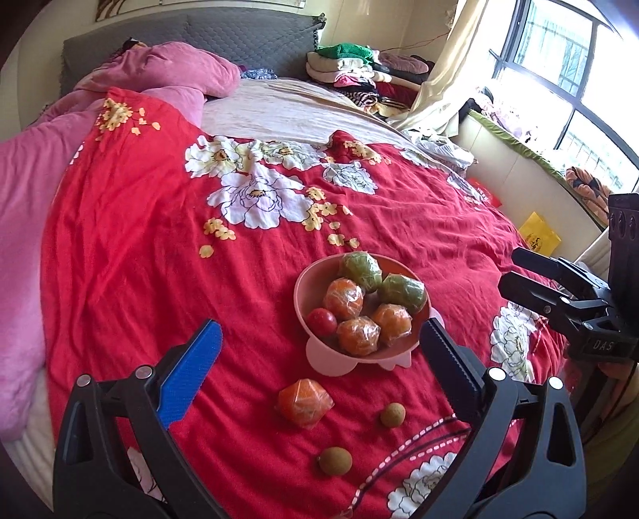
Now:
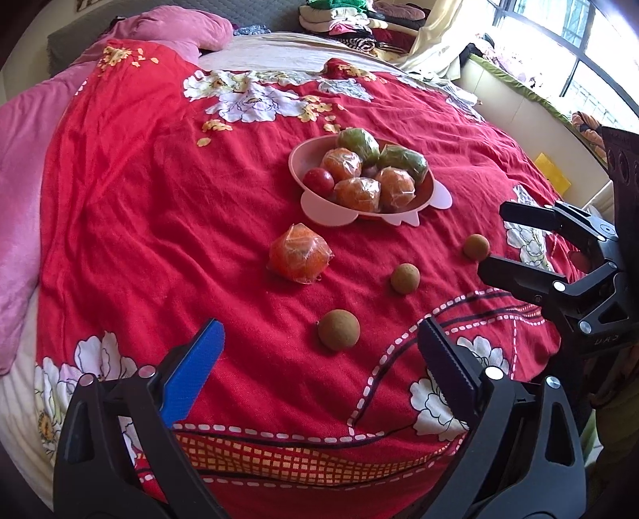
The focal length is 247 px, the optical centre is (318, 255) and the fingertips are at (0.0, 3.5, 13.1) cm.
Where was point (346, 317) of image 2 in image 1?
[341, 453]
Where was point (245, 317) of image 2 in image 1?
[261, 457]
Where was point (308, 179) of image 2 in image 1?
[313, 322]
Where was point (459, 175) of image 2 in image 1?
[454, 292]
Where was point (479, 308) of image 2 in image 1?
[454, 427]
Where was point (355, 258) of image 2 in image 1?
[351, 398]
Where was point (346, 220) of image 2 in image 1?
[346, 370]
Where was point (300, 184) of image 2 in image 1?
[305, 327]
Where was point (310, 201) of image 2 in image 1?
[314, 351]
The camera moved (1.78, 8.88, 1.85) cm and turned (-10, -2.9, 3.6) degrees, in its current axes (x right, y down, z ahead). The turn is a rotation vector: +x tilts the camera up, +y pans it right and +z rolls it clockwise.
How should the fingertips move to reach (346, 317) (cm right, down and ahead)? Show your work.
Match in image 1: (341, 453)
Lens distortion: too large to triangulate
Estimated depth ≈ 15.0 cm
Right of the camera = (x - centre x) · depth / focal length = (346 - 318) · 15.0 / 247 = 1.7 cm
Down from the camera = (y - centre y) · depth / focal length = (317 - 255) · 15.0 / 247 = 3.8 cm
From the fingertips = (right, down, depth) - fingertips = (1.7, 3.8, 15.0) - (0.0, 3.5, 13.1) = (1.7, 0.3, 1.9) cm
Between the fingers? no
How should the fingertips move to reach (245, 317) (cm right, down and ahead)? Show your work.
Match in image 1: (261, 457)
Lens distortion: too large to triangulate
Estimated depth ≈ 14.6 cm
Right of the camera ≈ -4.6 cm
Down from the camera ≈ 3.9 cm
From the fingertips = (right, down, depth) - fingertips = (-4.6, 3.9, 14.6) - (0.0, 3.5, 13.1) = (-4.6, 0.4, 1.5) cm
Between the fingers? maybe
